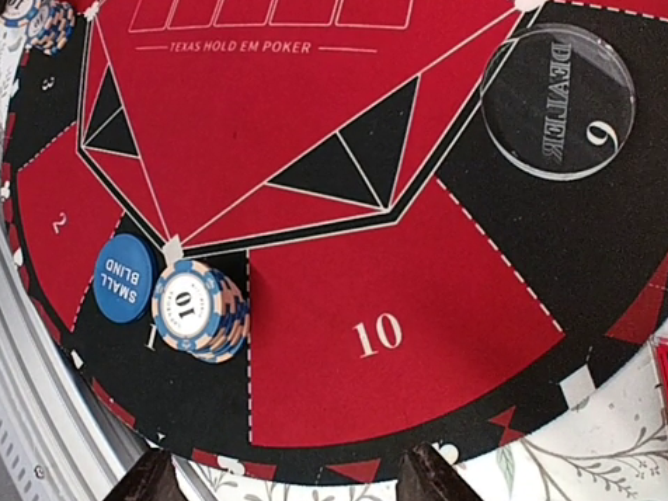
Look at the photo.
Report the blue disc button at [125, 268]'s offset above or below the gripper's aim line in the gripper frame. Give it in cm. The gripper should go 4 cm down.
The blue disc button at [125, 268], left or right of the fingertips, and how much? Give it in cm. I'd say 8 cm to the left.
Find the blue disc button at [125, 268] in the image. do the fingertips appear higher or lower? The fingertips are lower in the image.
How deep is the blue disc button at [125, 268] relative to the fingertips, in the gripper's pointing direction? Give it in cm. Approx. 15 cm.
